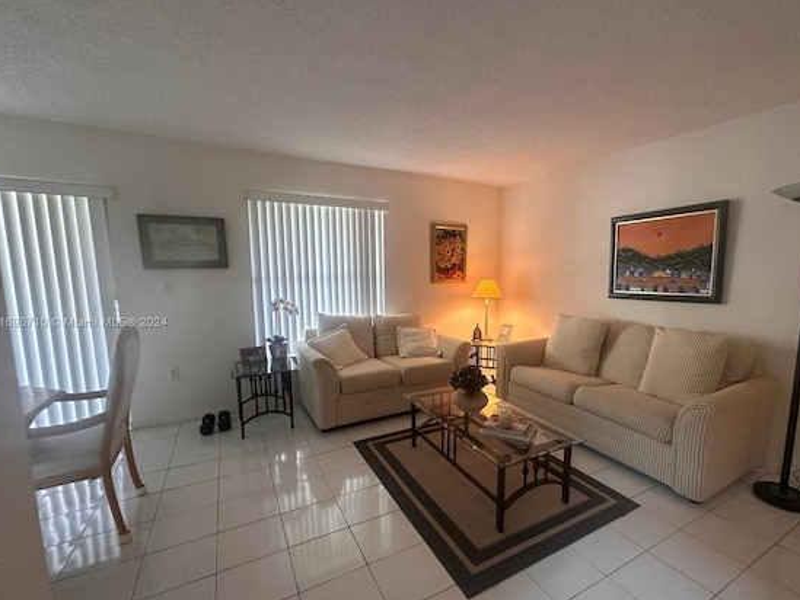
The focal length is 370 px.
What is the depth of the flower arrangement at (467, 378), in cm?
234.6
